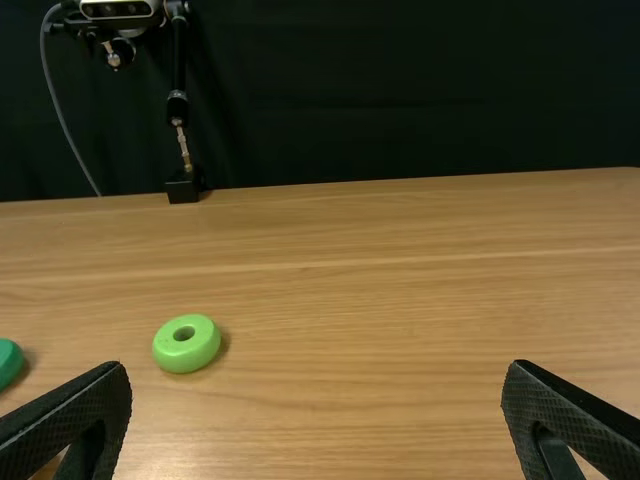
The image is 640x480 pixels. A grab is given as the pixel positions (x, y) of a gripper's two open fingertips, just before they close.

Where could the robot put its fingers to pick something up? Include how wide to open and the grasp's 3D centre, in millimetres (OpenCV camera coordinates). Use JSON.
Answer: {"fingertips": [[141, 366], [232, 332]], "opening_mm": 75, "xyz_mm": [-102, 88, 319]}

